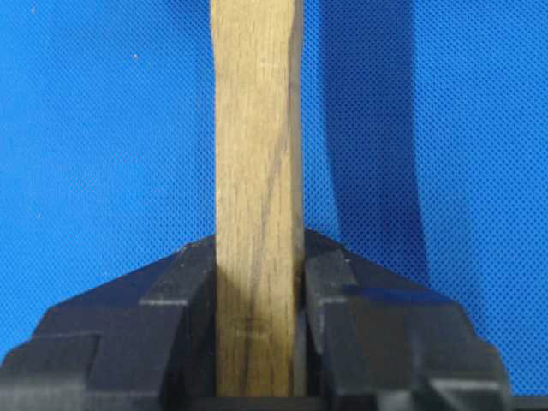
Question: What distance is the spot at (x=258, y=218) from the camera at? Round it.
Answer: Roughly 11 centimeters

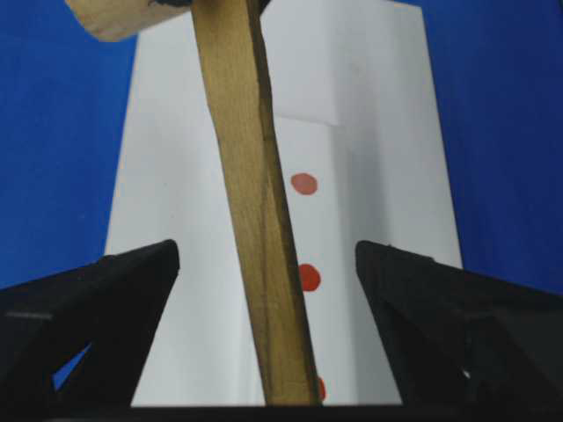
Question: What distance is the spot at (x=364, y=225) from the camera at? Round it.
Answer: Roughly 39 centimeters

